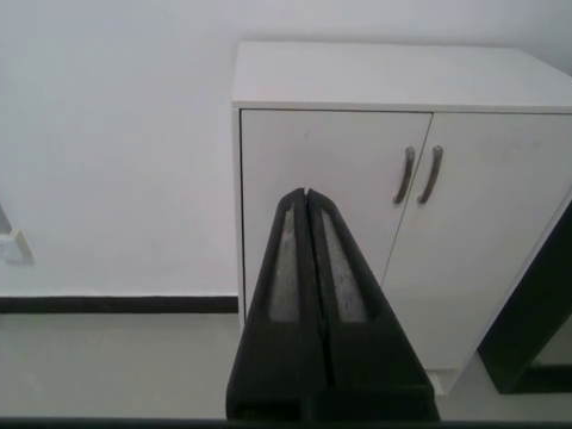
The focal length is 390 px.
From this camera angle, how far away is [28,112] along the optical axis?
0.705 m

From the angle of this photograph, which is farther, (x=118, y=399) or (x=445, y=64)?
(x=118, y=399)

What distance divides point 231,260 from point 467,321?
54.0cm

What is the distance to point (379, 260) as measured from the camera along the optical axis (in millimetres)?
627

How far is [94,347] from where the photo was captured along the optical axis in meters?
0.994

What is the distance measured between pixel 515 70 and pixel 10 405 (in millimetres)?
1223

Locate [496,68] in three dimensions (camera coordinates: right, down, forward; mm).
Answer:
(308, -215, 582)

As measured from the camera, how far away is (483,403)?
0.961 m

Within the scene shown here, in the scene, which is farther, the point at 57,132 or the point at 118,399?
the point at 118,399

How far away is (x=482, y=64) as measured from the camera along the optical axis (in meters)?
0.595

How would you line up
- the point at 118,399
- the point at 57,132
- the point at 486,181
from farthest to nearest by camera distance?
1. the point at 118,399
2. the point at 57,132
3. the point at 486,181

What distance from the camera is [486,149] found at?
0.510 m

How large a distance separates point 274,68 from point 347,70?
98 mm

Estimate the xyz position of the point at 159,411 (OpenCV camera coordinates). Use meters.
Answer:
(-0.289, 0.447, 0.864)

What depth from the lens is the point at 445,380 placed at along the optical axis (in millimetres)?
929

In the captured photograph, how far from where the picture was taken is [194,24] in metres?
0.637

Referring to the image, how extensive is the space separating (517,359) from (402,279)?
44.6 centimetres

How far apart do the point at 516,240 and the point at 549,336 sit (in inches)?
12.22

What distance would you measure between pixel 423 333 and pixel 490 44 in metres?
0.542

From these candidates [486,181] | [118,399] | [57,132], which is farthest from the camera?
[118,399]

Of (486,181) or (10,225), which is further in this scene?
(10,225)

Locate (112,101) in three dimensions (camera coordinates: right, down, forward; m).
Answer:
(-0.319, -0.207, 0.705)

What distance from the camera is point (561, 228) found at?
0.757 meters
